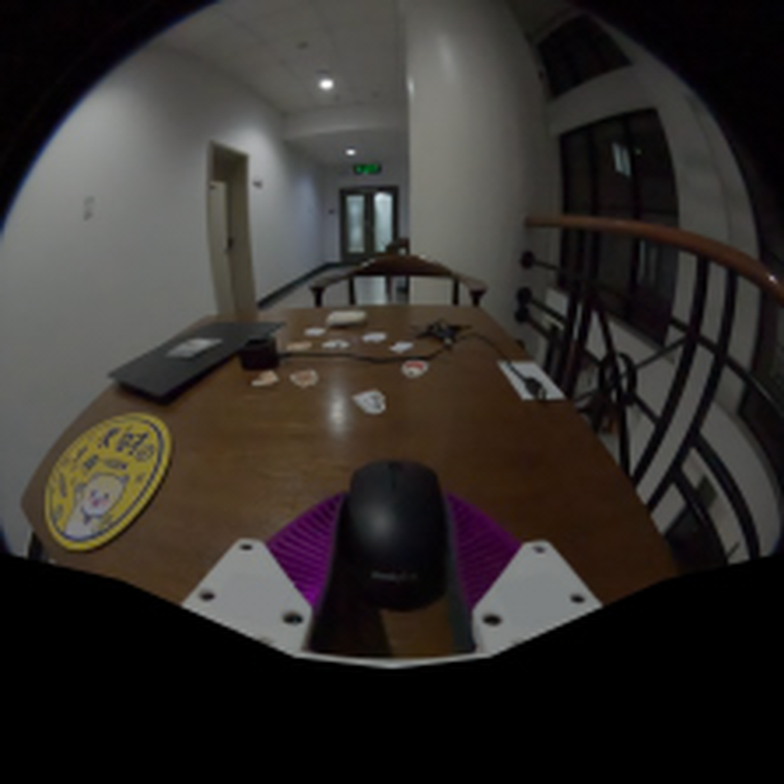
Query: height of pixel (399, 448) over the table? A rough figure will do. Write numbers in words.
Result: Zero millimetres
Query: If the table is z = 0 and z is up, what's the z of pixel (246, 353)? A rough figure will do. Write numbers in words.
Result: Twenty-five millimetres
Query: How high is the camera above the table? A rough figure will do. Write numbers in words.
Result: One hundred seventy-one millimetres
